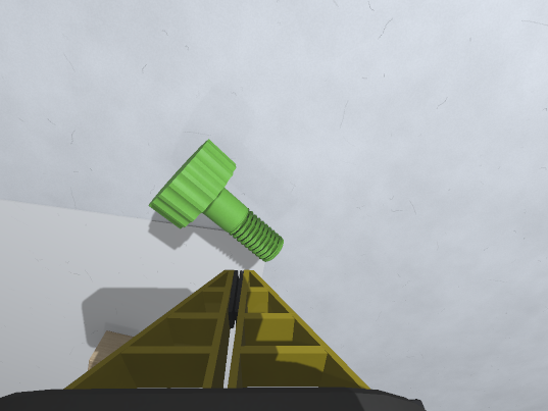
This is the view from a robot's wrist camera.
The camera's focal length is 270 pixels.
* **distance between point (480, 67) and the bolt at (222, 210):** 0.16m
* **nearest to cam (the bolt at (222, 210)|point (486, 241)):** the bolt at (222, 210)
* **deeper object, point (125, 311) vs point (480, 67):** point (125, 311)
* **range to point (258, 132):** 0.16m
